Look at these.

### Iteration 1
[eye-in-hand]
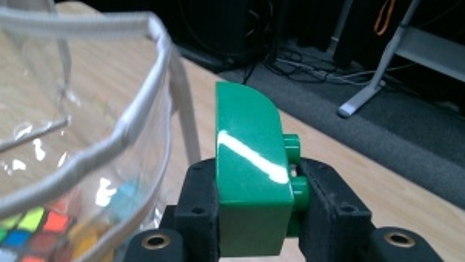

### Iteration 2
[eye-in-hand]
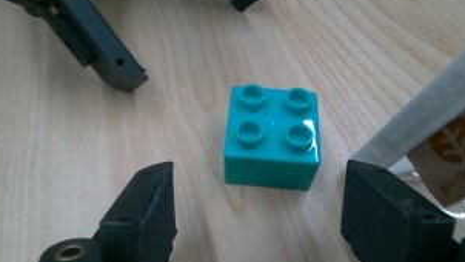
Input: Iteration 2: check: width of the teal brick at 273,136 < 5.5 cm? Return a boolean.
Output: True
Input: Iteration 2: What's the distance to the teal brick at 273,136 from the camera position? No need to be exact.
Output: 11 cm.
